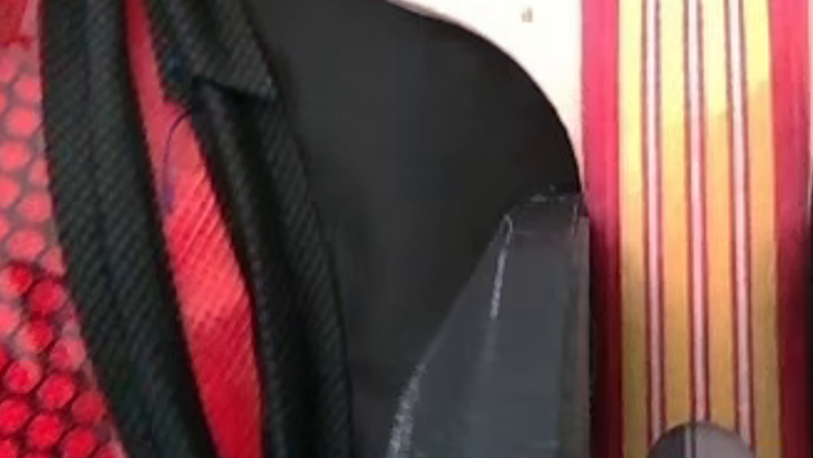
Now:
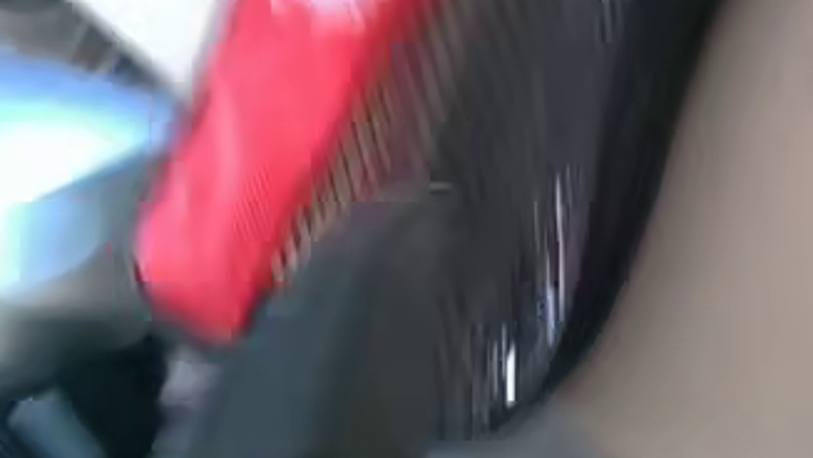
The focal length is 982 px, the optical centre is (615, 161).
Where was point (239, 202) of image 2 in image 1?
out of view
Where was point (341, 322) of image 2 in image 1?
on the gripper
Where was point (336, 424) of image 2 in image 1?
on the gripper
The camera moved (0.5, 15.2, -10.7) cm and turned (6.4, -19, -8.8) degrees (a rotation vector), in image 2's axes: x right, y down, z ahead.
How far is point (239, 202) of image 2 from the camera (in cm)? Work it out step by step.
Match in image 1: out of view, so can't triangulate
Estimated depth ≈ 18.8 cm
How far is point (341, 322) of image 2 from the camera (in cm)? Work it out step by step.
Match in image 1: it moves with the camera, so can't triangulate
Estimated depth ≈ 9.5 cm
